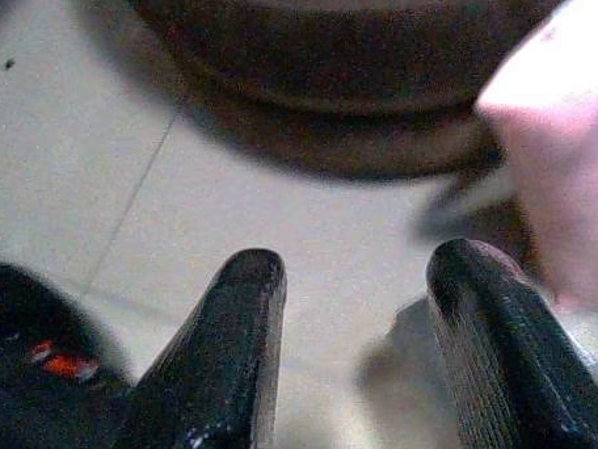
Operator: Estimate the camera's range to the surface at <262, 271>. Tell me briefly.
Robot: Close to 8.7 cm.
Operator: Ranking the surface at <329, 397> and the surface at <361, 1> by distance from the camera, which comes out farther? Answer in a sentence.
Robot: It would be the surface at <329, 397>.
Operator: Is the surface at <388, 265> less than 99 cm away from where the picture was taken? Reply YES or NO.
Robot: YES
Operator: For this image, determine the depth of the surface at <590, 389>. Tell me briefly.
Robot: Looks like 6.0 cm.
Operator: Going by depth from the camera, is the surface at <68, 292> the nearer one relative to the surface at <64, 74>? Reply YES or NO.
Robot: YES
